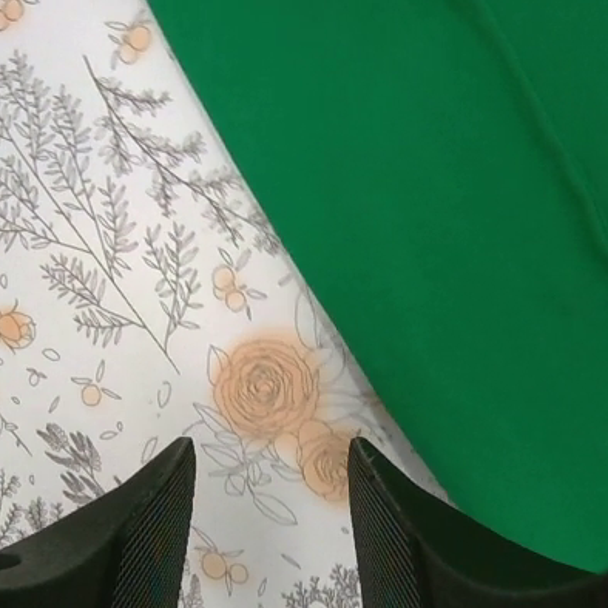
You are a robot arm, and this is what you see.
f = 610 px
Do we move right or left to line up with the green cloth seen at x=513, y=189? right
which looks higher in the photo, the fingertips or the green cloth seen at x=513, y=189 the green cloth seen at x=513, y=189
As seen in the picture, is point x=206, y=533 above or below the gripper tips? below
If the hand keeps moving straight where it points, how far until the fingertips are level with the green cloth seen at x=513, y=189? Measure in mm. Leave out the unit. 108
